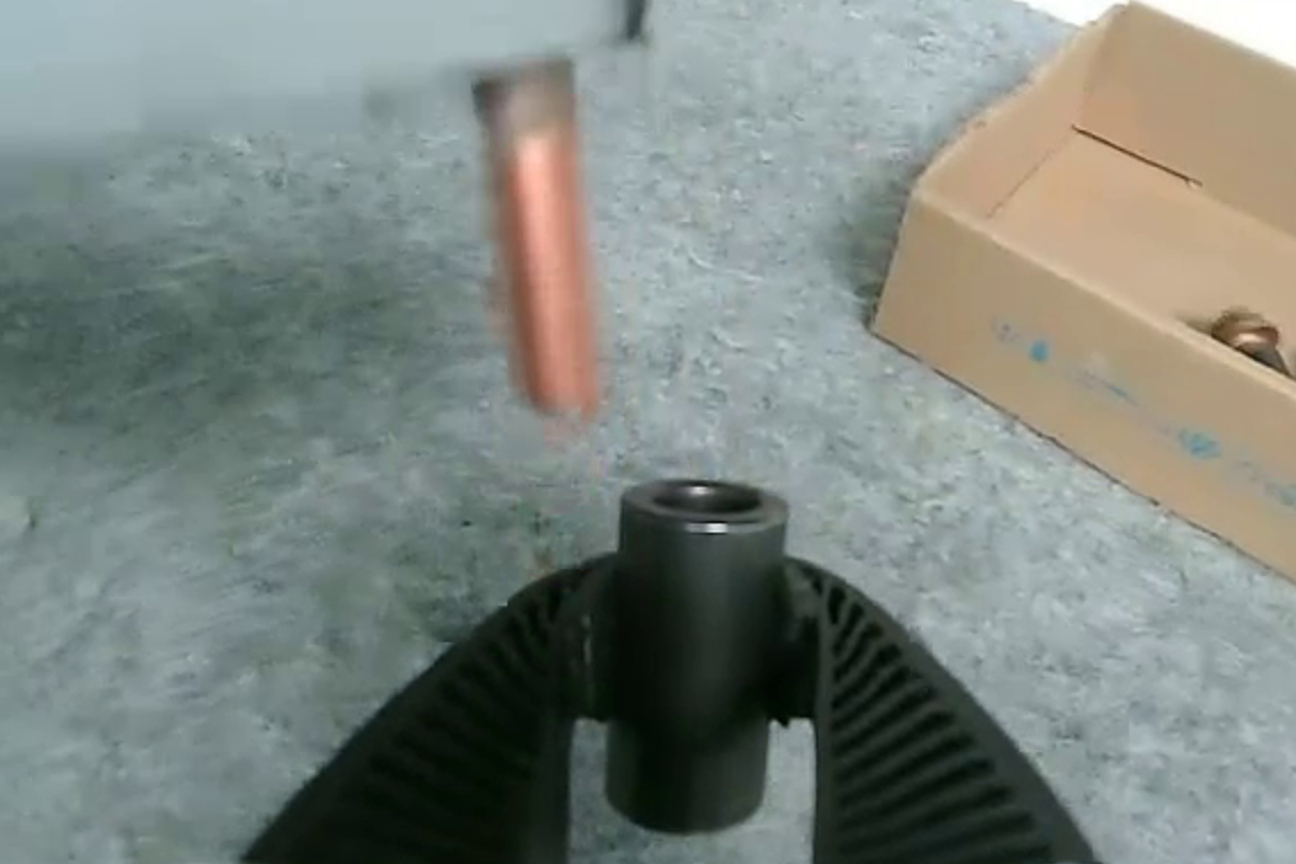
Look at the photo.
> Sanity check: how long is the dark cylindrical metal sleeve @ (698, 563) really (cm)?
3.9 cm
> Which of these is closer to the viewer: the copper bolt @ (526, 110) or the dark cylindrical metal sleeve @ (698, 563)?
the copper bolt
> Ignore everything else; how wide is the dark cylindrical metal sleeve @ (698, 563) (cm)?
1.9 cm
